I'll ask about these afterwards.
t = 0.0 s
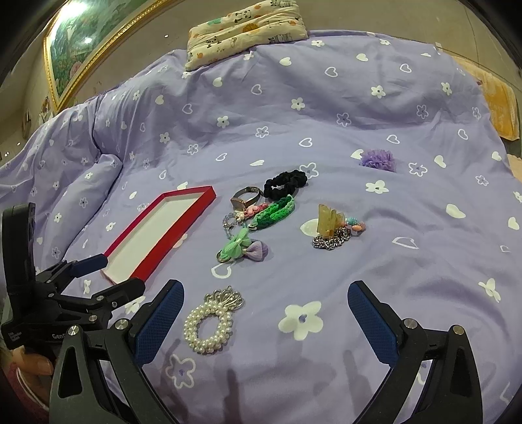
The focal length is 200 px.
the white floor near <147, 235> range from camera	42 centimetres
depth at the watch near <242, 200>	37 centimetres
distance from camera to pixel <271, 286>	23 centimetres
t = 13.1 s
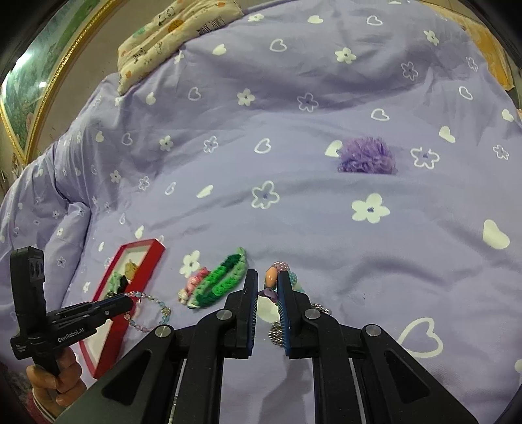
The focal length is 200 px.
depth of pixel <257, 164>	35 centimetres
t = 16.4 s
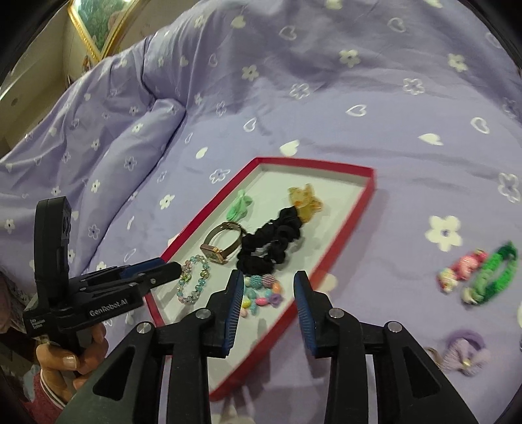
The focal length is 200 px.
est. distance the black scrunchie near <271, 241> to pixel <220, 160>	28 centimetres
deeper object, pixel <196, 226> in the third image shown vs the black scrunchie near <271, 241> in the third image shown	pixel <196, 226> in the third image shown
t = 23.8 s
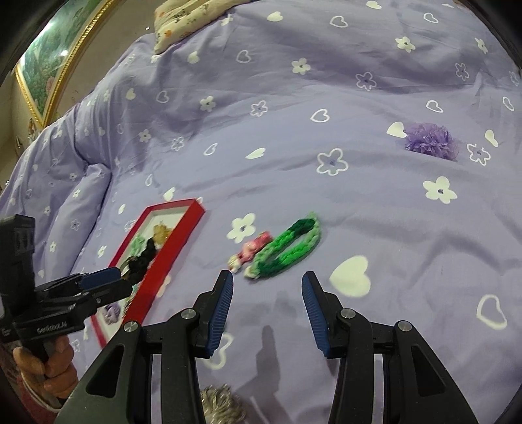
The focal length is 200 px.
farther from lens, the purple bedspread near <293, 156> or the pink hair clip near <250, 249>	the purple bedspread
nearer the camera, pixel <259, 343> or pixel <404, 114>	pixel <259, 343>
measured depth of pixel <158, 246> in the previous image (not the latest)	33 centimetres
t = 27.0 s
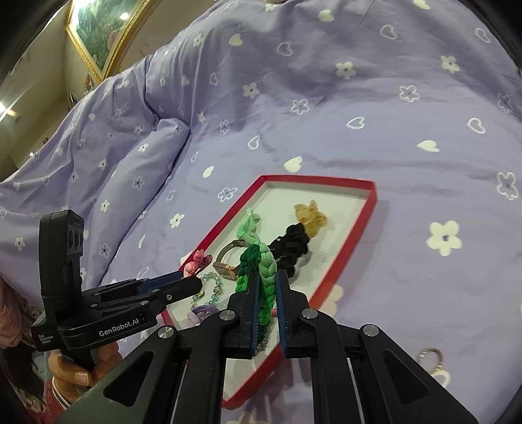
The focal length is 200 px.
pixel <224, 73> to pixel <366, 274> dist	56 centimetres
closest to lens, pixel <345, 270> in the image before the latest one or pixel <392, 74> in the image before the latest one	pixel <345, 270> in the image before the latest one
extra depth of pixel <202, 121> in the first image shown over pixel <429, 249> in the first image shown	39 centimetres
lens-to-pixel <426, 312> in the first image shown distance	14 centimetres
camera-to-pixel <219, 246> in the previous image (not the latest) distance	26 centimetres
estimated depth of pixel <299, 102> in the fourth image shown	36 centimetres
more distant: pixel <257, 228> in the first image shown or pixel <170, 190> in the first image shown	pixel <170, 190> in the first image shown
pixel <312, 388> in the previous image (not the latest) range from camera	11 centimetres
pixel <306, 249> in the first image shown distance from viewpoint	27 centimetres
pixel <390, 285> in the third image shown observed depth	14 centimetres
